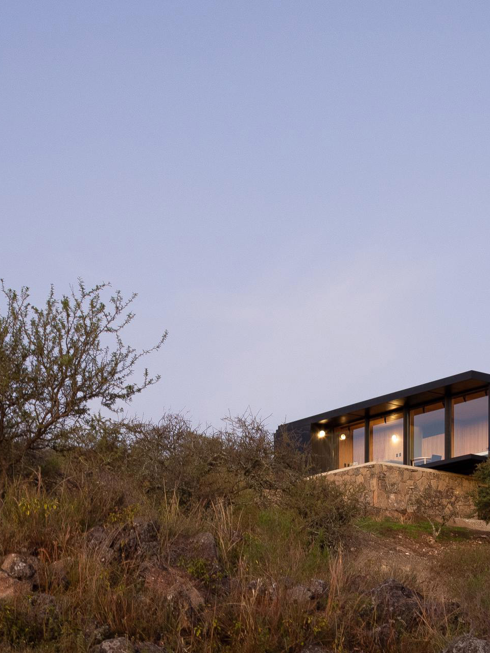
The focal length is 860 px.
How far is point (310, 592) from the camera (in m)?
7.051
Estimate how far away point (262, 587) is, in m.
6.984
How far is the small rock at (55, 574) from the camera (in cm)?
688.3
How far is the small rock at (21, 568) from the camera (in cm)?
688.7
